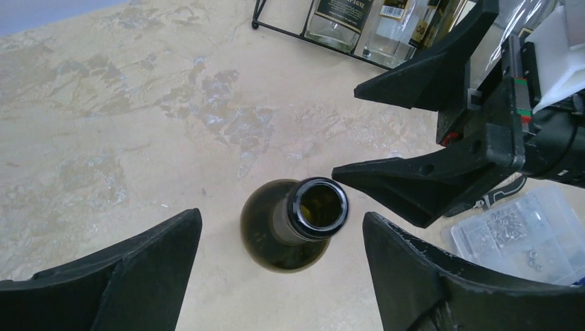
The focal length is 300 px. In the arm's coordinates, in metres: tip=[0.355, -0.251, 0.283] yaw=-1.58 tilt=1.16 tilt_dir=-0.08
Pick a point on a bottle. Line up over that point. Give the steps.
Bottle: at (295, 210)
Spot straight below the gripper: (281, 215)
Offset right in the image ≈ 0.004 m
Offset up in the image ≈ -0.001 m
Image right, in the arm's axes = (cos(yaw), sin(yaw)) = (cos(-1.58), sin(-1.58)) = (-0.009, -1.000)
Image up, in the arm's axes = (-sin(yaw), cos(yaw)) = (1.000, -0.009)
Move = offset right · image right + offset up · image up = 0.004 · (-0.009, -1.000) + (-0.001) · (1.000, -0.009) = (-0.001, -0.004) m
Target = tip + move = (0.355, -0.251) + (-0.001, -0.004) = (0.354, -0.255) m
Length of the move = √((-0.001)² + (-0.004)²) = 0.004 m
Lined up already (within 0.02 m)? 0.004 < 0.02, so yes
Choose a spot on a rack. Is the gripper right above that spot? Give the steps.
Rack: at (273, 27)
Spot straight below the gripper: (281, 215)
Offset right in the image ≈ 0.009 m (measured parallel to the ground, though from here the point appears left of the landing spot)
Offset up in the image ≈ 0.340 m
Image right, in the arm's axes = (cos(yaw), sin(yaw)) = (cos(-1.58), sin(-1.58)) = (-0.009, -1.000)
Image up, in the arm's axes = (-sin(yaw), cos(yaw)) = (1.000, -0.009)
Move = offset right · image right + offset up · image up = 0.009 · (-0.009, -1.000) + 0.340 · (1.000, -0.009) = (0.340, -0.012) m
Target = tip + move = (0.355, -0.251) + (0.340, -0.012) = (0.695, -0.263) m
Length of the move = √(0.340² + (-0.012)²) = 0.340 m
Lined up (within 0.02 m)? 0.340 ≥ 0.02, so no
